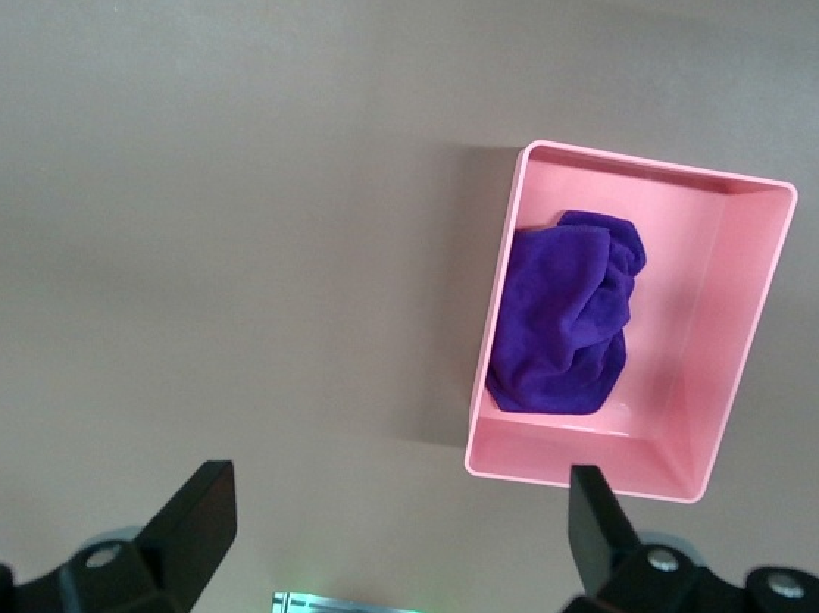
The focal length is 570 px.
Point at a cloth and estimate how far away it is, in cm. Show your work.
Location: (558, 349)
Opposite edges: (548, 412), (586, 211)
Size in pixels = sqrt((586 - 548)^2 + (412 - 211)^2) = 205 px
Actual size ≈ 22.7 cm
Distance = focal length * actual size / size in pixels = 570 * 22.7 / 205 = 63.1 cm
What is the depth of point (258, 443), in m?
0.648
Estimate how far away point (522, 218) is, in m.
0.590
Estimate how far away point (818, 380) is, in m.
0.638
